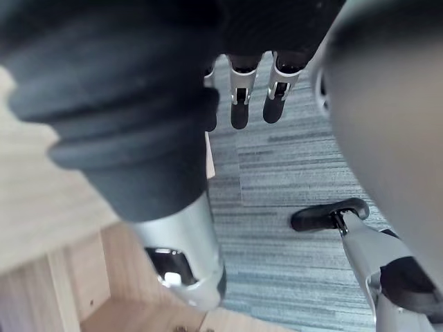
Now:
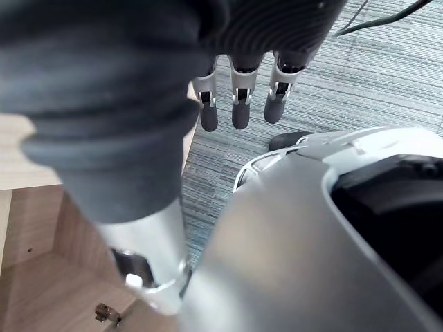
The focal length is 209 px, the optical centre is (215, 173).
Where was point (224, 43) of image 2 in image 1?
on the gripper
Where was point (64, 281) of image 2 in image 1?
[133, 319]
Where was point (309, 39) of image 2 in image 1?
on the gripper
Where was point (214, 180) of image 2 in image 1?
[235, 172]
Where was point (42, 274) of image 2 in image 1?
[111, 320]
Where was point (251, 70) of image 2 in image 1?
on the gripper
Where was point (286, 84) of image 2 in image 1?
on the gripper
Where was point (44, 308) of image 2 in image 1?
out of view
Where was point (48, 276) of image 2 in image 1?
[117, 320]
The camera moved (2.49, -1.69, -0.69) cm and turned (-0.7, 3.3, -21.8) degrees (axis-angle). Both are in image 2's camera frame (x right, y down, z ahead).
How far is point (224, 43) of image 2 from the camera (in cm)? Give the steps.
Match in image 1: it moves with the camera, so can't triangulate
Depth by eye: about 5.5 cm
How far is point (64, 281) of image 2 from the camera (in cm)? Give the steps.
Match in image 1: (133, 319)
Lens distortion: small
With the camera's turn undone = (133, 319) rotated by (0.7, -3.3, 21.8) degrees = (70, 276)
Disparity in x = 70 - 64 = 6 px, too small to triangulate
Depth by eye: about 60.6 cm
